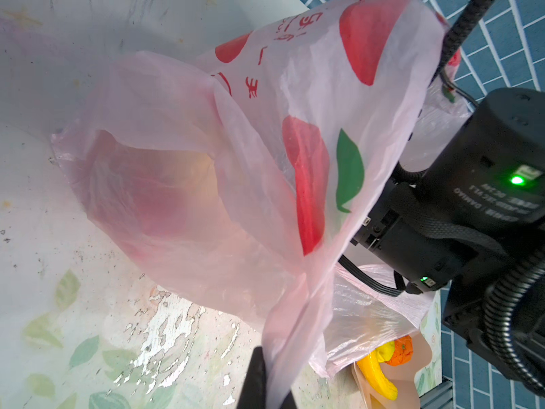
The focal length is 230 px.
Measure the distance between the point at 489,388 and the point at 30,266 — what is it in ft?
3.44

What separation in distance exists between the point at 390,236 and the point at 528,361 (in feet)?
0.29

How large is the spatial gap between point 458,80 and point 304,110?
72.7 centimetres

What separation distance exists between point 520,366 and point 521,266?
5.3 centimetres

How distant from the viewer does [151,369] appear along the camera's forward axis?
222 mm

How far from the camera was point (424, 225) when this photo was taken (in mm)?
126

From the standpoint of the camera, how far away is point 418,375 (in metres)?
0.58

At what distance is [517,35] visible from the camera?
506 mm

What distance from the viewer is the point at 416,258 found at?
0.459ft

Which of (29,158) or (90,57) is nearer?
(29,158)

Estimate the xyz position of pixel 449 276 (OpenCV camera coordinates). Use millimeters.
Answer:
(103, 40, 135)

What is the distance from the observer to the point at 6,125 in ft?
0.61

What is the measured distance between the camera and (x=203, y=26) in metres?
0.31

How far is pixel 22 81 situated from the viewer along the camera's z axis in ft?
0.65

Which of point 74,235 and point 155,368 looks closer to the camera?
point 74,235

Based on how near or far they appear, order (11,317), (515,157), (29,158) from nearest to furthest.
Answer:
(515,157), (11,317), (29,158)

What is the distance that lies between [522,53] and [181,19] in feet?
2.29

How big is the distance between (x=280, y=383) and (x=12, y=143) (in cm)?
26.9

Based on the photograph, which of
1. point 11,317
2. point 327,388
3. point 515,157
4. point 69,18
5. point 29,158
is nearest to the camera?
point 515,157

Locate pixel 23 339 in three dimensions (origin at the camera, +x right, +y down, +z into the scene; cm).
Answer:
(-20.5, 10.3, 17.1)

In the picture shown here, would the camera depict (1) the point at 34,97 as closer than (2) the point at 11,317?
No

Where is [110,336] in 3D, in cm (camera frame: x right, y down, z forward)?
(-15.7, 11.9, 20.6)

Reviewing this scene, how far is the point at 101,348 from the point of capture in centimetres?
20.0
